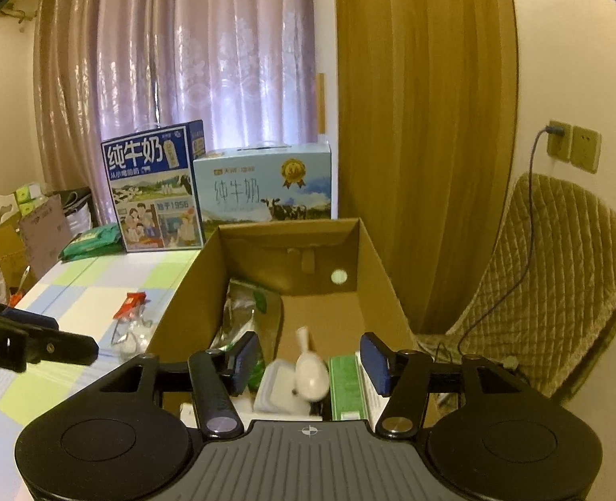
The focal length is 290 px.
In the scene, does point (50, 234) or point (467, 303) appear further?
point (50, 234)

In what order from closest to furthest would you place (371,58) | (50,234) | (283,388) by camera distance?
(283,388) < (371,58) < (50,234)

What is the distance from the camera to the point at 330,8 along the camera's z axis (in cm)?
59.2

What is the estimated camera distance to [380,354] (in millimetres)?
101

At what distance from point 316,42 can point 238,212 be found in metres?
1.037

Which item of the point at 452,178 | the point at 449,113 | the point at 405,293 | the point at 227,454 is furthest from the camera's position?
the point at 405,293

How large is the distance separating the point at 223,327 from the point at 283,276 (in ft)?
0.437

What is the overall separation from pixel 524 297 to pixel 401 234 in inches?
14.50

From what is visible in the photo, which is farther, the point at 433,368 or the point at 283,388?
the point at 283,388

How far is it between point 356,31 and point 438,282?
735mm

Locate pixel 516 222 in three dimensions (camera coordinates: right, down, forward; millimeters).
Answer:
(513, -76, 608)

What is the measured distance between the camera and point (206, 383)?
7.3cm

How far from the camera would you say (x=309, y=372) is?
0.918ft

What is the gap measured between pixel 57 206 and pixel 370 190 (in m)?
1.474

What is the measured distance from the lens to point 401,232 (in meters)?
0.779

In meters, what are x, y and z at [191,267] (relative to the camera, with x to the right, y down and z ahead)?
(-0.132, 0.018, 0.324)

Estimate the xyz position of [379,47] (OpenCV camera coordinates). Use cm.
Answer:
(16.2, -46.8, 56.1)

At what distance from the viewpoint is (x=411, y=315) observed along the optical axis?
3.022 ft

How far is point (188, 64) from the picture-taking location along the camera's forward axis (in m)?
1.232

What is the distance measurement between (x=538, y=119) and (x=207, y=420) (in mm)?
858

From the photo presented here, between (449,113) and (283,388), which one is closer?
(283,388)

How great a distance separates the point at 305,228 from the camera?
1.404 feet

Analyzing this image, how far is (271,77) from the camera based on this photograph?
127.4 centimetres
